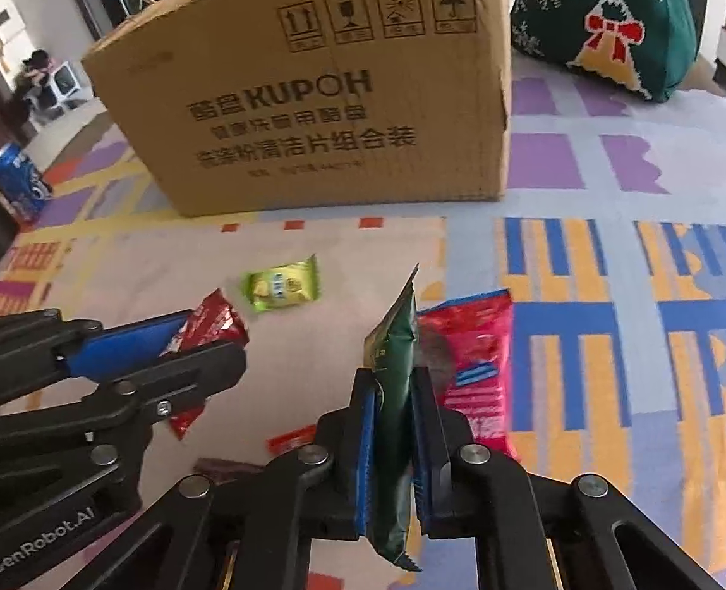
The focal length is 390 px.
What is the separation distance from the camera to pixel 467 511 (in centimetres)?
6.3

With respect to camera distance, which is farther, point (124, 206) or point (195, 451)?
point (124, 206)

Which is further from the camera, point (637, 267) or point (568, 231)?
point (568, 231)

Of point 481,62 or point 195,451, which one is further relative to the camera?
point 195,451

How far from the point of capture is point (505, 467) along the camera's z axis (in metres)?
0.07

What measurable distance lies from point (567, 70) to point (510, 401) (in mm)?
309

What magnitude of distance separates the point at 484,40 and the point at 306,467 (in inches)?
6.28

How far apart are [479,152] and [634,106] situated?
7.52 inches

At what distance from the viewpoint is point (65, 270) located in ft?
0.96

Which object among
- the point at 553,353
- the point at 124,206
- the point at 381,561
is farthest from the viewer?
the point at 124,206

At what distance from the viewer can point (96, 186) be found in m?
0.37

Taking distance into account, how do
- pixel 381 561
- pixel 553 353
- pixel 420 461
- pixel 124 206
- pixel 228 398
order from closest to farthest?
pixel 420 461 → pixel 381 561 → pixel 553 353 → pixel 228 398 → pixel 124 206

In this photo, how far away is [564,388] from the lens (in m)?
0.15

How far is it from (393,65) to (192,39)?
0.10 meters

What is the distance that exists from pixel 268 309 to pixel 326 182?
0.262ft

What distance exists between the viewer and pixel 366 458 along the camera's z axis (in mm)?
77

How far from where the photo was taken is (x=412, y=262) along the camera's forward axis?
0.20 meters

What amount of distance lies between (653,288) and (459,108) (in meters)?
0.13

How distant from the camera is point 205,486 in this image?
0.07 metres

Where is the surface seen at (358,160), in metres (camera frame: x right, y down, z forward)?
(-0.003, -0.071, 0.200)

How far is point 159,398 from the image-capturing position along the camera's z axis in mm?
100

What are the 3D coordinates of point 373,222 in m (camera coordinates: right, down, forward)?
(0.006, -0.042, 0.225)

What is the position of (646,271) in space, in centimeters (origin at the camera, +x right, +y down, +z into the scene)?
(14.8, -1.0, 16.4)
